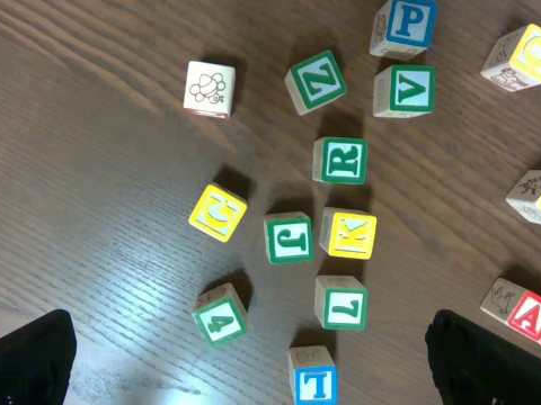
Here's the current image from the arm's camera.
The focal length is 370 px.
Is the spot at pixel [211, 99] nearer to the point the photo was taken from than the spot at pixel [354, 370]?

Yes.

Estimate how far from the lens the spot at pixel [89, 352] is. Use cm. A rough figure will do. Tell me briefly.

Depth: 27 centimeters.

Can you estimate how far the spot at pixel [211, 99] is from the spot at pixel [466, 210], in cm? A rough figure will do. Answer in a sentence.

I get 21 centimeters.

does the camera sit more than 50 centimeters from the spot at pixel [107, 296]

No.

